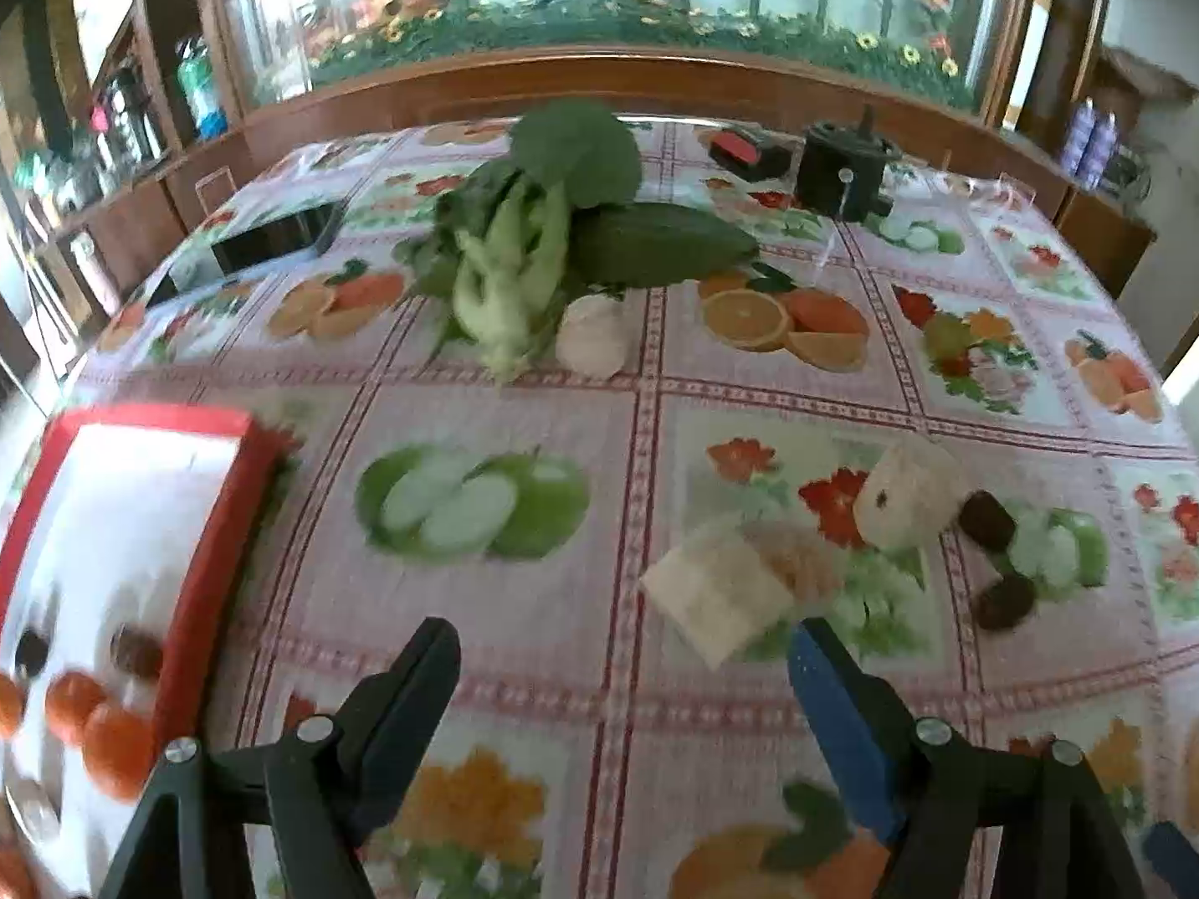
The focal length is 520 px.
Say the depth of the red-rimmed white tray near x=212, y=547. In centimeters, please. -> Estimated at 13.1 cm.
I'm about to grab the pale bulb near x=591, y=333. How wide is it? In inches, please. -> Looks like 1.1 in.
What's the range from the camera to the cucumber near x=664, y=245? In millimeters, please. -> 245 mm or so.
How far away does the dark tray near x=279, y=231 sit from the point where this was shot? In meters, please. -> It's 0.279 m away.
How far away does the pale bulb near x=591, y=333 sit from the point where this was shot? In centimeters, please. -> Around 18.8 cm.
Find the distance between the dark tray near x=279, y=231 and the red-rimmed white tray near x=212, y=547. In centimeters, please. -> Around 27.8 cm.
